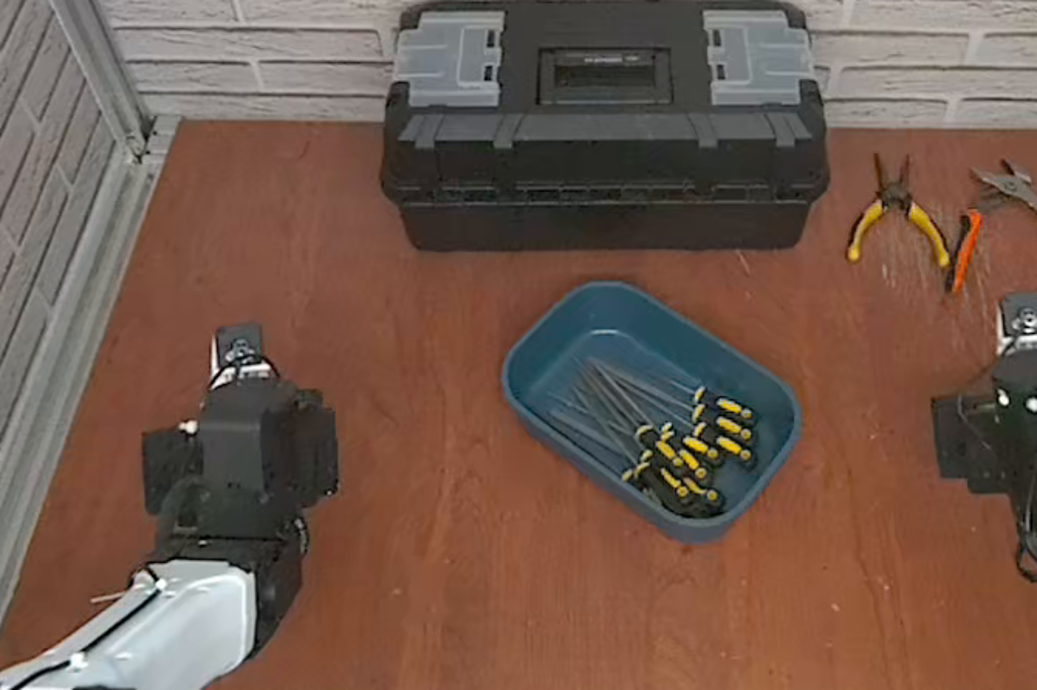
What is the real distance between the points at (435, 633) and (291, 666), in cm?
11.2
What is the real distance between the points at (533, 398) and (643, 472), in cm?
12.8
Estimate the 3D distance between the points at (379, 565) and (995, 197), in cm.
71.4
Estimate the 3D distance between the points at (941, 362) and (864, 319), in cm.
8.1
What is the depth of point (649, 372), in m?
1.027
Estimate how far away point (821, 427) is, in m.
1.003
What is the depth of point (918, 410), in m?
1.017
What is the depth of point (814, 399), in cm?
101.5
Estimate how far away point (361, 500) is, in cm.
96.1
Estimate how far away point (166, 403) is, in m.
1.016
